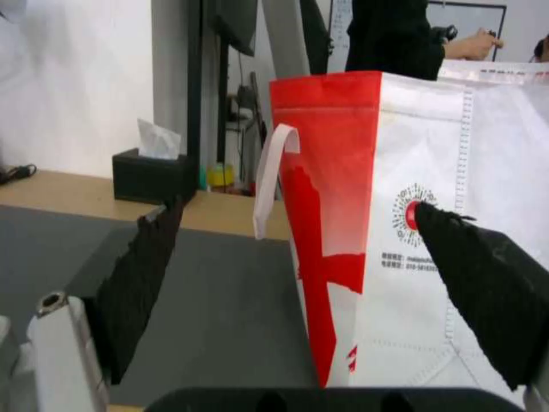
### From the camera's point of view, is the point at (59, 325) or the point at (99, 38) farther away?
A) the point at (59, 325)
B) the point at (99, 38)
B)

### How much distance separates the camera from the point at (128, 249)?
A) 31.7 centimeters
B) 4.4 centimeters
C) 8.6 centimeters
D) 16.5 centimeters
C)

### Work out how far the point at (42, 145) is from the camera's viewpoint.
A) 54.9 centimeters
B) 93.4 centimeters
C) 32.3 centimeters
B)

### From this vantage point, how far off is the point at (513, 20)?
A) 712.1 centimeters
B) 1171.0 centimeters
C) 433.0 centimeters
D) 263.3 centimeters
D)

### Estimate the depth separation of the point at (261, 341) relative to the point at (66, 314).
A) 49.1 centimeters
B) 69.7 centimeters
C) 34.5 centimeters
C)

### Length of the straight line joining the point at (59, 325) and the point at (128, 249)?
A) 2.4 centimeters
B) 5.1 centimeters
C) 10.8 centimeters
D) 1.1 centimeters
A)

